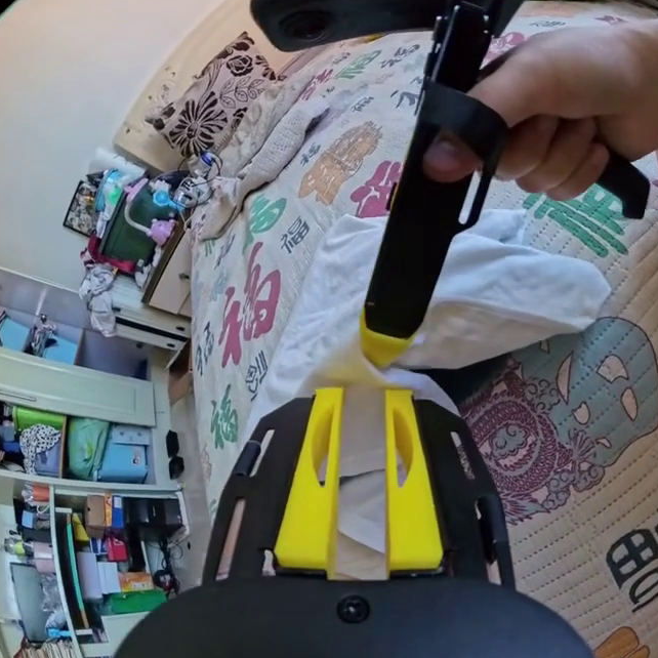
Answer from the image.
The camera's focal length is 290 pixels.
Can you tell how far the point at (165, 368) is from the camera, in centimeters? Maybe 265.0cm.
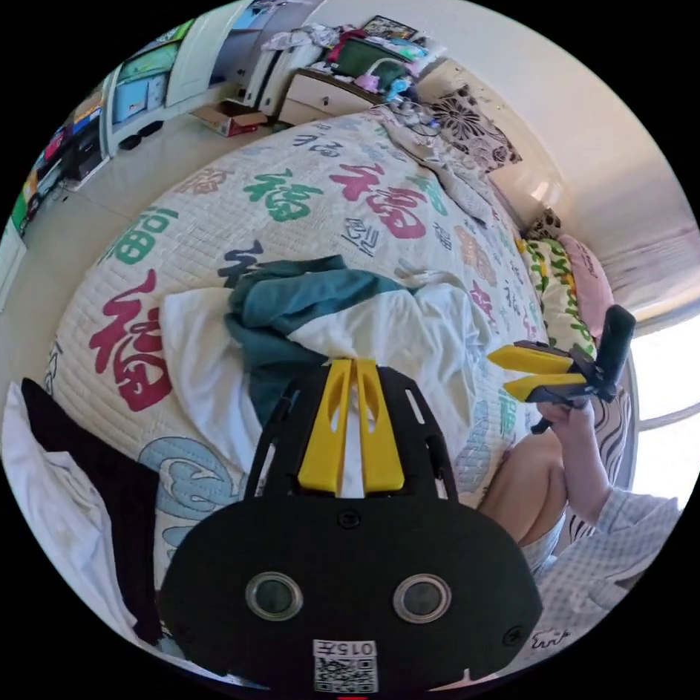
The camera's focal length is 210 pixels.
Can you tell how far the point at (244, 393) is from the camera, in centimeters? Maybe 20.0cm.
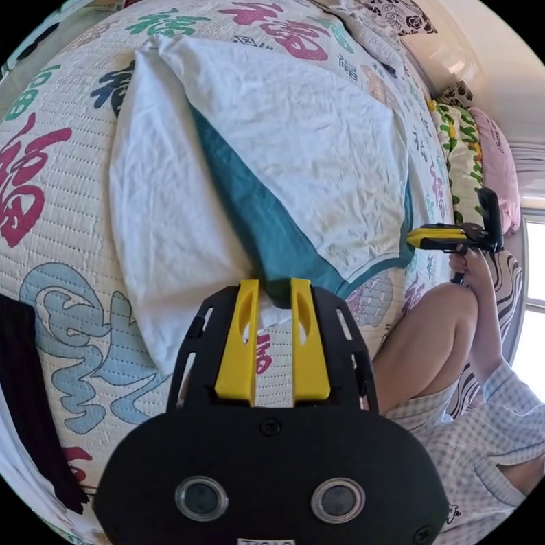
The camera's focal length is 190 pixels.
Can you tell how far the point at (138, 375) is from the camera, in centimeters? Maybe 15.7cm.
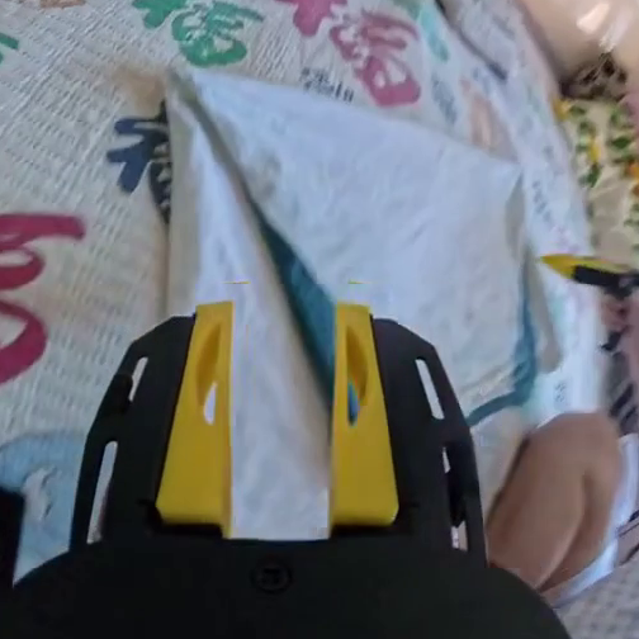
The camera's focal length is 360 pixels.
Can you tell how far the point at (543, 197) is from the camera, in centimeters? Maybe 75.2cm.
